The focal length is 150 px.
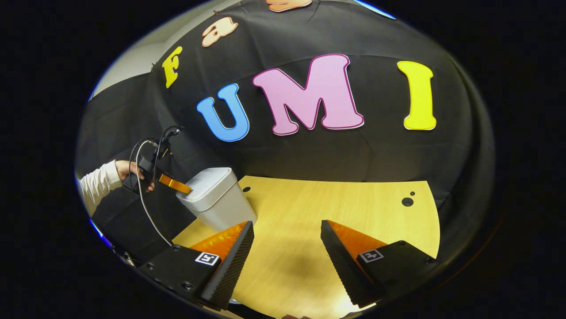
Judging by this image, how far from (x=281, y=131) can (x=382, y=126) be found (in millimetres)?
396

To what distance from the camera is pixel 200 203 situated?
36.5 centimetres

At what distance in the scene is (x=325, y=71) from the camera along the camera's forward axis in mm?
341

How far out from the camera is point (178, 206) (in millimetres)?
978

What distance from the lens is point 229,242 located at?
3.79 inches

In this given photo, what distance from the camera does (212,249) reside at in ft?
0.261

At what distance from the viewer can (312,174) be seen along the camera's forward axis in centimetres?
68.1

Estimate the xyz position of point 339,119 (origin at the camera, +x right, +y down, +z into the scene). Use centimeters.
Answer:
(18.8, -16.8, 43.6)

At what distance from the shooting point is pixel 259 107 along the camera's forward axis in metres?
0.544

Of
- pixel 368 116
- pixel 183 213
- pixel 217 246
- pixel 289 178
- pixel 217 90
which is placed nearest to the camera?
pixel 217 246

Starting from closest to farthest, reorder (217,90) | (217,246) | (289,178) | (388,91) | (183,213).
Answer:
(217,246) → (388,91) → (217,90) → (289,178) → (183,213)

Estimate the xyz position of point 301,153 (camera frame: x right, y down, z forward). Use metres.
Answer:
(0.076, -0.049, 0.614)

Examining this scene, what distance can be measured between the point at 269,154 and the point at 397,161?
59.2cm

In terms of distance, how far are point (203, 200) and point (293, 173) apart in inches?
18.64

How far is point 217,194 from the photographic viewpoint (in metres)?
0.416

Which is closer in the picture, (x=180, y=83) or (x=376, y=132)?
(x=376, y=132)

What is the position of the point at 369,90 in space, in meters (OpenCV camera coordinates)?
(0.262, -0.252, 0.324)

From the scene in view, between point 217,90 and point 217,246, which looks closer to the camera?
point 217,246

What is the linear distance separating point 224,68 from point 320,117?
1.609ft

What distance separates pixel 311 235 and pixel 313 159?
0.357 m

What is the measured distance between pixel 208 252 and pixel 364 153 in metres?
0.562

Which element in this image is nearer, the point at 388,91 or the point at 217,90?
the point at 388,91

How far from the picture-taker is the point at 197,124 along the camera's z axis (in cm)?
77.7
